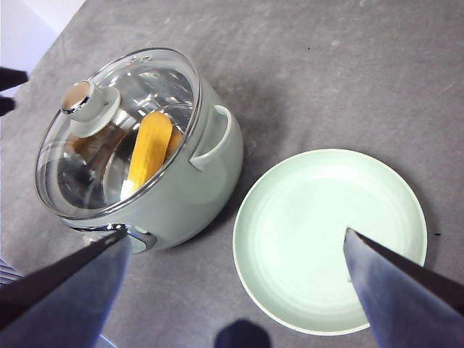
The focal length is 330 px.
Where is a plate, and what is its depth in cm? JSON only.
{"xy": [295, 214], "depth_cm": 39.0}
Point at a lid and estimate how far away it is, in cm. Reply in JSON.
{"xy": [106, 148], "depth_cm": 46.8}
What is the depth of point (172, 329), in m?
0.39
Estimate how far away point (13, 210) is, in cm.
64.3
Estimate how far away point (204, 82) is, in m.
0.38
